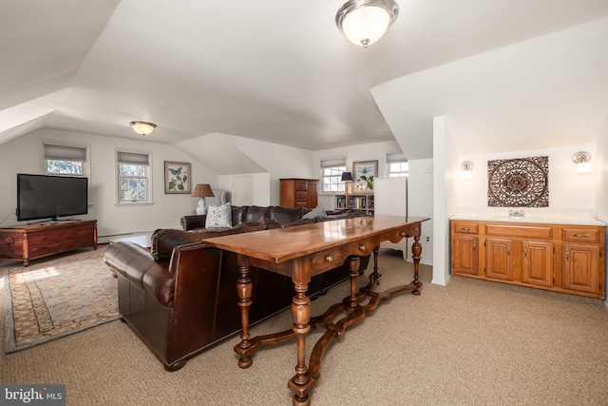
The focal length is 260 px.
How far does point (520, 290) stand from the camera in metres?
2.97

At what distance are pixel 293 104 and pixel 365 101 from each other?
3.40ft

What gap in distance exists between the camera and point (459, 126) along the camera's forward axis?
10.9 ft

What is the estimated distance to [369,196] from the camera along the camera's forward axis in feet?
21.1

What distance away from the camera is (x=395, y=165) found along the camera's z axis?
20.6ft

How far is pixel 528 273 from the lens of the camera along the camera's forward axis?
9.75 ft

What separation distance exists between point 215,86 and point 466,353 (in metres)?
3.62

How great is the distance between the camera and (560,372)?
1593mm

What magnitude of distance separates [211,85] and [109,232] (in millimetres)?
4715

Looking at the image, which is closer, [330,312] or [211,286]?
[211,286]

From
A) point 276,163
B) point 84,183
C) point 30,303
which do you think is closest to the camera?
point 30,303

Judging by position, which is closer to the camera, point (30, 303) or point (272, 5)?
point (272, 5)

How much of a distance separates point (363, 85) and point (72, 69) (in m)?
3.13

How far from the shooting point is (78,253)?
4840mm

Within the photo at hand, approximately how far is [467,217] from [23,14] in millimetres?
4500

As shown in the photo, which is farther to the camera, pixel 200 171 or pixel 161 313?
pixel 200 171

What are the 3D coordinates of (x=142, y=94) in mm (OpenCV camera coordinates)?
(-2145, -1434, 3406)

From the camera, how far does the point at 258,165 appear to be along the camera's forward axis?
6.42m

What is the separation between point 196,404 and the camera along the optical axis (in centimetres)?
138

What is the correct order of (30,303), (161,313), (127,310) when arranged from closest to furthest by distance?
(161,313) → (127,310) → (30,303)

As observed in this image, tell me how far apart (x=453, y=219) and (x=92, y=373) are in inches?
152

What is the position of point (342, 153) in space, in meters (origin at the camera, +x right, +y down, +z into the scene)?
(1.07, -1.37, 7.12)

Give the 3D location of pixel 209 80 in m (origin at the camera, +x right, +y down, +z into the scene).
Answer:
(-1.10, -1.43, 3.01)
